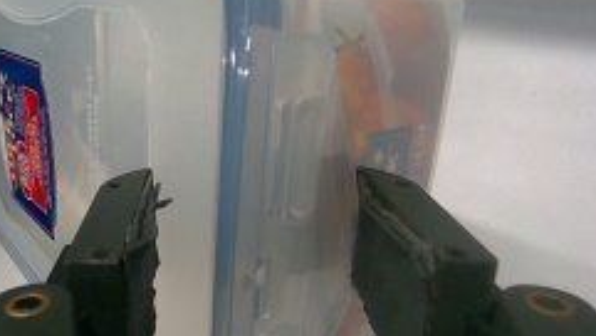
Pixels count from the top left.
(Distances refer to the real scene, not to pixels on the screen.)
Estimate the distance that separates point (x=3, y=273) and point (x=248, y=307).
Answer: 234 mm
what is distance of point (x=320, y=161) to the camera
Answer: 88 mm
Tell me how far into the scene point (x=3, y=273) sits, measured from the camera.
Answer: 263 mm
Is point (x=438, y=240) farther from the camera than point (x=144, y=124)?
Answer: No
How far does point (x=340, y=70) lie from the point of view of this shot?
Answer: 88 mm
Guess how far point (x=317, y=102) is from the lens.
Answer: 84 mm
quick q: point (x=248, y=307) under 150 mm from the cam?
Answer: Yes
